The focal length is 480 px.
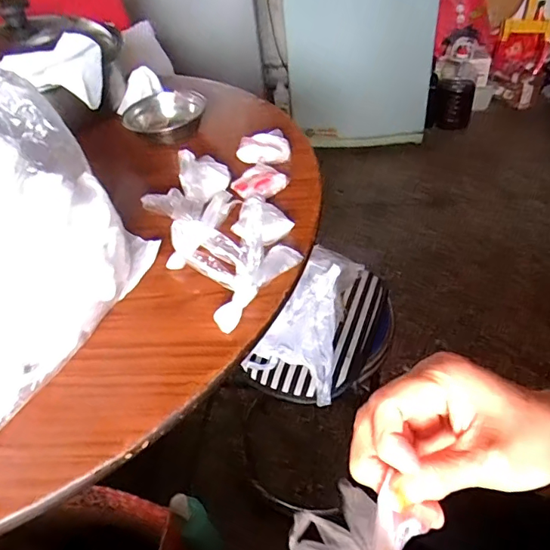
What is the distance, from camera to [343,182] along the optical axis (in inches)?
75.06

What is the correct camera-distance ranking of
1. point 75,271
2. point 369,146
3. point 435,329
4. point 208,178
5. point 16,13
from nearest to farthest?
point 75,271 < point 208,178 < point 16,13 < point 435,329 < point 369,146

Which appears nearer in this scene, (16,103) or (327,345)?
(16,103)

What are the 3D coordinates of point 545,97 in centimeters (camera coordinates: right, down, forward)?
(127.8, -83.6, 224.8)

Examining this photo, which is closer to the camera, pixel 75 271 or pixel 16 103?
pixel 16 103

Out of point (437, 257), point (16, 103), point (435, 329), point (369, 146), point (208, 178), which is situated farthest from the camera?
point (369, 146)

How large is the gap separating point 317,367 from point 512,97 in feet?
6.818

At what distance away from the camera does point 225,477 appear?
41.52 inches

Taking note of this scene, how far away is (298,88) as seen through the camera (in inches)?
98.93

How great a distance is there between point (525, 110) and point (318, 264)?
2.005 metres

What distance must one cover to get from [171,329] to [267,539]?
2.451ft

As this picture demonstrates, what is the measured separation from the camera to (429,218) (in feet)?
5.512

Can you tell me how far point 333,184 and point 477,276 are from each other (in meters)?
0.670

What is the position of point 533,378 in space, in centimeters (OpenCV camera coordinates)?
(67.2, 26.8, 123.8)

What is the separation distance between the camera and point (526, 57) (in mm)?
2193

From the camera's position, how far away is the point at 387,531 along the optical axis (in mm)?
249

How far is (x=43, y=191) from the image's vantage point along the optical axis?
0.395m

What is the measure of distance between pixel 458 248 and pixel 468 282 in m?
0.153

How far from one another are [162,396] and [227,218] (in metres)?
0.218

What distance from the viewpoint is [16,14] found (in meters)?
0.709

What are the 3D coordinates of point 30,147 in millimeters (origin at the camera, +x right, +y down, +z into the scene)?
(-197, -103, 384)

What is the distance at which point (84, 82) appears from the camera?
666 mm
